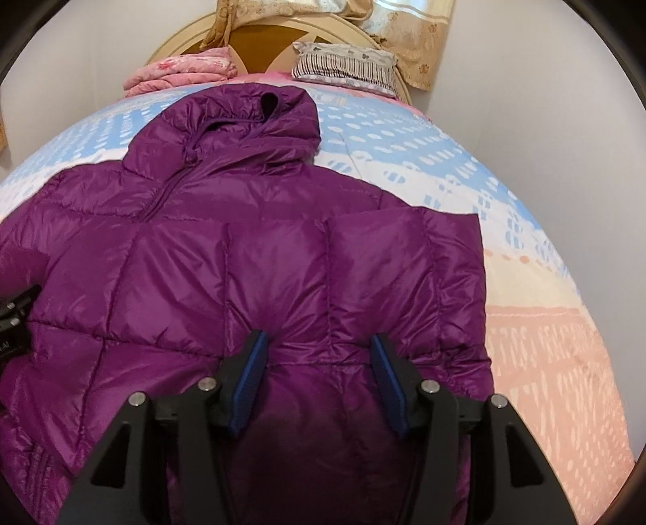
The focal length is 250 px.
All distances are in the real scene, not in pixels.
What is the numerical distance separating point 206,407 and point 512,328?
21.4cm

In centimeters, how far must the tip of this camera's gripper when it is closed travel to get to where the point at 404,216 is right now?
8.8

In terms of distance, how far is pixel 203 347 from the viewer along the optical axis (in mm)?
99

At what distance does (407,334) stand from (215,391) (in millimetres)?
93

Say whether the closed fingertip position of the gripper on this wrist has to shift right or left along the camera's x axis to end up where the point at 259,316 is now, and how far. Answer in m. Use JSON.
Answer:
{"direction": "left", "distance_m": 0.027}

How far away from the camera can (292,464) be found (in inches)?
2.99

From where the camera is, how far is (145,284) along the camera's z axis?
0.108 meters

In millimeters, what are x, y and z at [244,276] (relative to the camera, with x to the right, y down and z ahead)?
(-35, 0, 120)

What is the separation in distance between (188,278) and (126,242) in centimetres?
6.2

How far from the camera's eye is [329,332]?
0.378 ft

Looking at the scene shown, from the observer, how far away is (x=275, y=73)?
1038mm

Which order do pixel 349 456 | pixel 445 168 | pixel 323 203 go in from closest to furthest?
pixel 349 456, pixel 323 203, pixel 445 168

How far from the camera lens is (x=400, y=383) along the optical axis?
0.253ft

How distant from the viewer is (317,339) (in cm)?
11.4

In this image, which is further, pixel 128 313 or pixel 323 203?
pixel 323 203

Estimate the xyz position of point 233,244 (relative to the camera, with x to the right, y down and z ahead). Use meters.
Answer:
(-0.044, -0.017, 0.127)

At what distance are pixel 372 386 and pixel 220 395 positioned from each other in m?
0.068

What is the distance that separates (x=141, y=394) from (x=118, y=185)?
0.204 metres

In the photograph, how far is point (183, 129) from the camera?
0.806 ft

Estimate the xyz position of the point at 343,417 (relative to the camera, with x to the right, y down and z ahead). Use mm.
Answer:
(12, 60, 94)

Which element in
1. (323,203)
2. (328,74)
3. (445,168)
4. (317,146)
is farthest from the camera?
(328,74)

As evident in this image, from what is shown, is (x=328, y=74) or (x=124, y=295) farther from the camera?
(x=328, y=74)

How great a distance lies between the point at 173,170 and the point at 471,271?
257mm

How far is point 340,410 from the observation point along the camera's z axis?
0.096m

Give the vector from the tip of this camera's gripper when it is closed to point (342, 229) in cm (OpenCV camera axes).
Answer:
(1.4, -6.2, 0.3)

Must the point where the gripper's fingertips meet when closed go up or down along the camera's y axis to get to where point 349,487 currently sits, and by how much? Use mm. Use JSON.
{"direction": "down", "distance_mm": 49}

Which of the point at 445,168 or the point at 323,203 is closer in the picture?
the point at 323,203
